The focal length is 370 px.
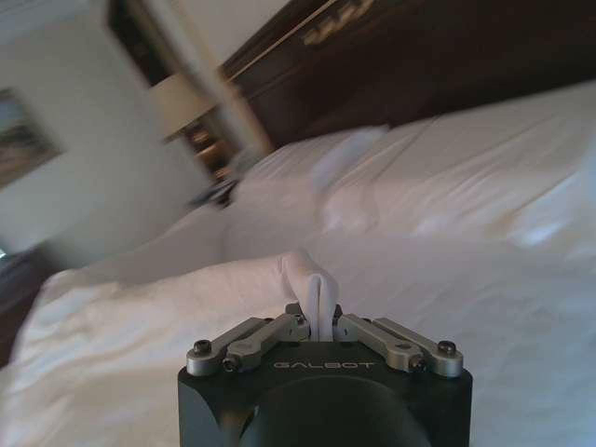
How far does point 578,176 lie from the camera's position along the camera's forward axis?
596 mm
